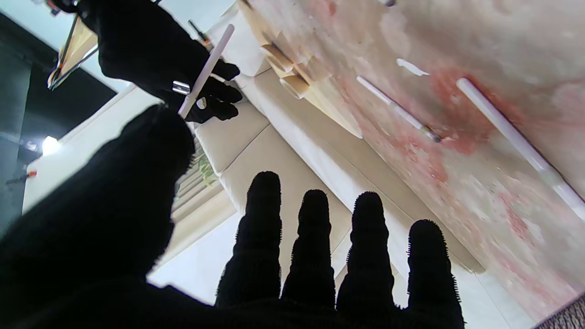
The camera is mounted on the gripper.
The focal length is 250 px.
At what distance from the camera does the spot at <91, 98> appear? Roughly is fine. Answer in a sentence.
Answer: The camera is 134 inches from the spot at <91, 98>.
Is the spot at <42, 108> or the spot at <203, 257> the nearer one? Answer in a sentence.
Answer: Pretty sure it's the spot at <203, 257>.
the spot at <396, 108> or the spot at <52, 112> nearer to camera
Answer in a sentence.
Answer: The spot at <396, 108> is closer to the camera.
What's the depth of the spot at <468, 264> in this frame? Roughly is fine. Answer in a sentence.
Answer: It's 18 inches away.
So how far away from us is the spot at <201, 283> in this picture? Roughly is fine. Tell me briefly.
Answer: Approximately 23 inches.
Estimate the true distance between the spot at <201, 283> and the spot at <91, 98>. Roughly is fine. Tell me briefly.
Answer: Estimated: 158 inches.
